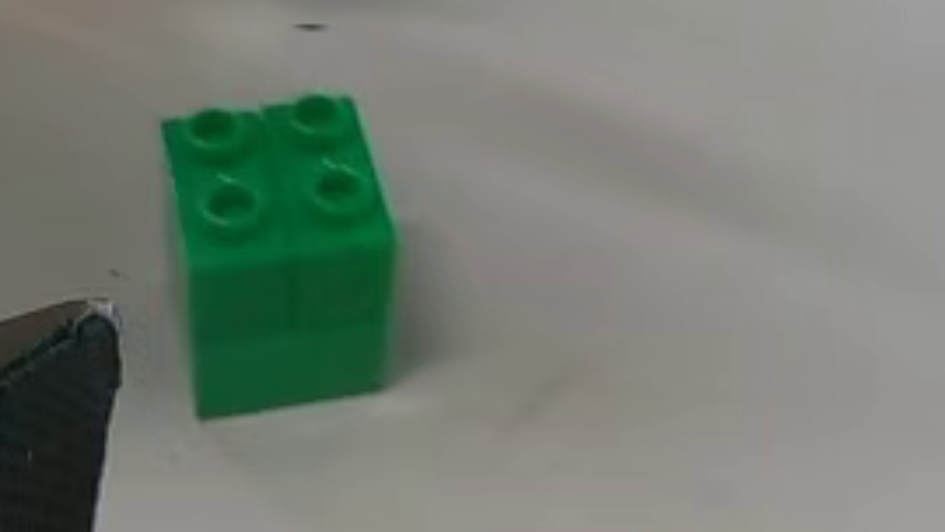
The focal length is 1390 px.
<question>How far should the jaws open to grab the gripped green cube at column 285, row 229? Tell me briefly.</question>
<answer>3.0 cm, roughly.</answer>
<question>What distance separates the gripped green cube at column 285, row 229 from the camera? Tell me briefly.</question>
<answer>About 19.7 cm from the camera.</answer>
<question>Can u tell how long the gripped green cube at column 285, row 229 is
Tell me briefly.</question>
<answer>4.4 cm, roughly.</answer>
